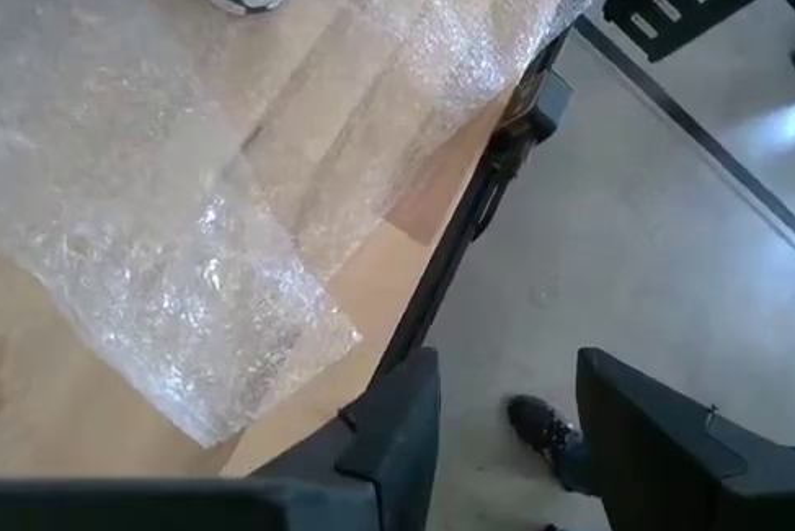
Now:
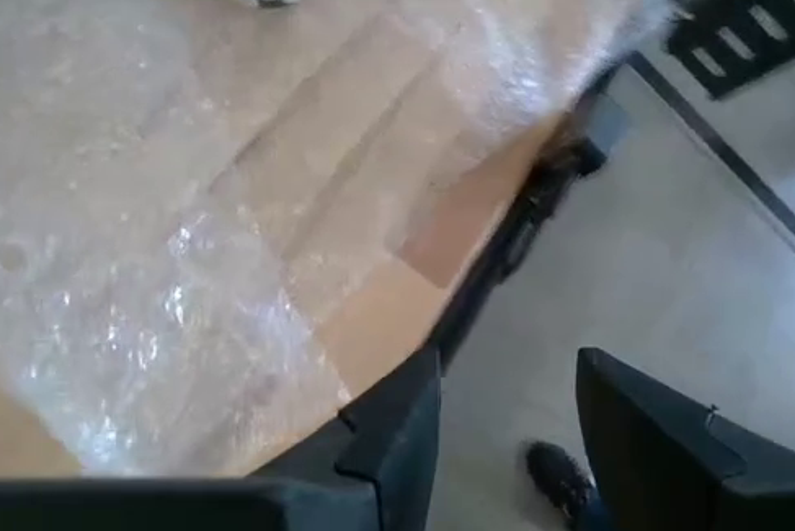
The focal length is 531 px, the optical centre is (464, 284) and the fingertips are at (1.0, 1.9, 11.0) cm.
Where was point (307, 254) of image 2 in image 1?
[311, 225]
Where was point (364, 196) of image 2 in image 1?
[353, 172]
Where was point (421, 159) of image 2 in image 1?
[399, 137]
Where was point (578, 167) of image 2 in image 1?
[534, 133]
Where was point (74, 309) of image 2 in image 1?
[134, 283]
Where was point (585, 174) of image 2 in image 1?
[540, 139]
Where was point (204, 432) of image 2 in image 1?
[250, 372]
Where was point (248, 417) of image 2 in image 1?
[283, 359]
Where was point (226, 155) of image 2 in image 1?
[234, 146]
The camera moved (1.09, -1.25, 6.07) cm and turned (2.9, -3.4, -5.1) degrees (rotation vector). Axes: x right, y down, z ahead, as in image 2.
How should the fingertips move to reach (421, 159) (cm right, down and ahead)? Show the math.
Match in image 1: (399, 137)
Lens distortion: small
With the camera's turn undone = (399, 137) rotated by (-2.9, 3.4, 5.1) degrees = (443, 162)
Disparity in x = 443 - 421 = 22 px
Pixels from centre = 443 - 464 = -21 px
Depth = (focal length * move right - pixels from centre * move ahead) / disparity = (531 * 1.09 - (-21) * 6.07) / 22 = (578.79 - (-127.47)) / 22 = 706.26 / 22 = 32.1 cm
Right of the camera = (x - centre x) * depth / focal length = (421 - 464) * 32.1 / 531 = -2.6 cm
Down from the camera = (y - centre y) * depth / focal length = (159 - 284) * 32.1 / 531 = -7.6 cm
From the fingertips = (right, down, depth) - fingertips = (-2.6, -7.6, 32.1) - (1.0, 1.9, 11.0) = (-3.6, -9.5, 21.1) cm
If I closed now, would that point be between the fingertips? no
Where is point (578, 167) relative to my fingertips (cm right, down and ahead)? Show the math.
Match in image 1: (534, 133)
Lens distortion: small
With the camera's turn undone = (534, 133) rotated by (-2.9, 3.4, 5.1) degrees = (577, 168)
Disparity in x = 577 - 578 = -1 px, too small to triangulate
Depth by eye ≈ 31.4 cm
Right of the camera = (x - centre x) * depth / focal length = (578 - 464) * 31.4 / 531 = 6.7 cm
Down from the camera = (y - centre y) * depth / focal length = (167 - 284) * 31.4 / 531 = -6.9 cm
From the fingertips = (right, down, depth) - fingertips = (6.7, -6.9, 31.4) - (1.0, 1.9, 11.0) = (5.7, -8.8, 20.4) cm
If I closed now, would that point be between the fingertips? no
